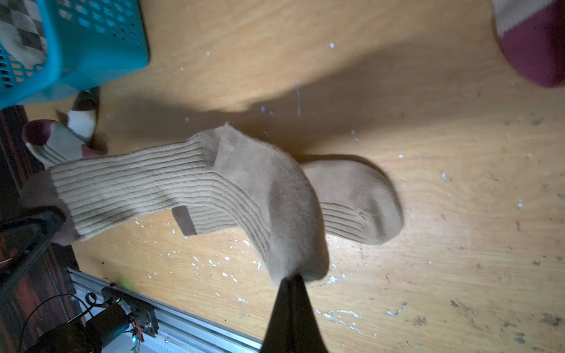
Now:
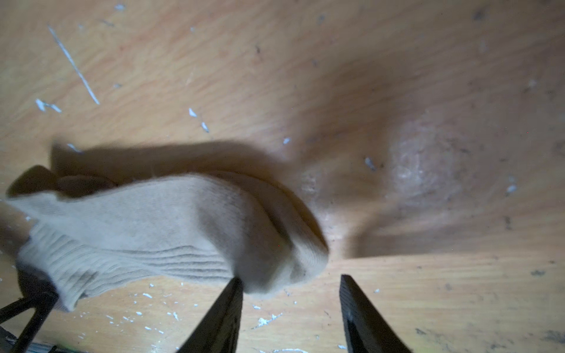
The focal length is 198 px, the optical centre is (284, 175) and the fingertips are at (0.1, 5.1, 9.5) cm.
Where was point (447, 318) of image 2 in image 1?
[475, 293]
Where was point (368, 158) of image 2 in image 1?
[444, 173]
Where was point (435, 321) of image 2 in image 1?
[467, 294]
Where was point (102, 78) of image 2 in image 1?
[310, 106]
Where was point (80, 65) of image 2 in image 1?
[302, 98]
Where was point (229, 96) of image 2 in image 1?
[377, 129]
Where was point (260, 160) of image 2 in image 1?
[382, 163]
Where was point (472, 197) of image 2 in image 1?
[498, 206]
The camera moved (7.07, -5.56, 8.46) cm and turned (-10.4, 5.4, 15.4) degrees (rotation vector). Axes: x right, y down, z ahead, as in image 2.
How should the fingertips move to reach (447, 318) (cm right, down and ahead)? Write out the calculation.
Match in image 1: (475, 293)
Lens distortion: small
Corrected for the turn = (475, 293) rotated by (10.4, -5.4, -15.4) degrees = (448, 198)
Disparity in y = 198 - 318 = -120 px
Pixels from centre = 198 - 175 = 23 px
Depth = (focal length * move down - pixels from centre * move ahead) / disparity = (198 * (-5.56) - 23 * 8.46) / (-120) = (-1100.88 - 194.58) / (-120) = -1295.46 / (-120) = 10.8 cm
Right of the camera: about 8.9 cm
Down from the camera: about 7.3 cm
From the fingertips = (right, down, depth) - fingertips = (8.9, 7.3, 10.8) - (0.1, 5.1, 9.5) = (8.8, 2.2, 1.3) cm
Would the fingertips close on that exact spot? no
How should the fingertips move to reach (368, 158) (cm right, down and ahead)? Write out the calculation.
Match in image 1: (444, 173)
Lens distortion: small
Corrected for the turn = (444, 173) rotated by (10.4, -5.4, -15.4) degrees = (410, 99)
Disparity in y = 99 - 158 = -59 px
Pixels from centre = 99 - 175 = -76 px
Depth = (focal length * move down - pixels from centre * move ahead) / disparity = (198 * (-5.56) - (-76) * 8.46) / (-59) = (-1100.88 - (-642.96)) / (-59) = -457.92 / (-59) = 7.8 cm
Right of the camera = (x - centre x) * depth / focal length = (368 - 284) * 7.8 / 198 = 3.3 cm
Down from the camera = (y - centre y) * depth / focal length = (158 - 175) * 7.8 / 198 = -0.7 cm
From the fingertips = (right, down, depth) - fingertips = (3.3, -0.7, 7.8) - (0.1, 5.1, 9.5) = (3.2, -5.8, -1.7) cm
Would the fingertips close on that exact spot? no
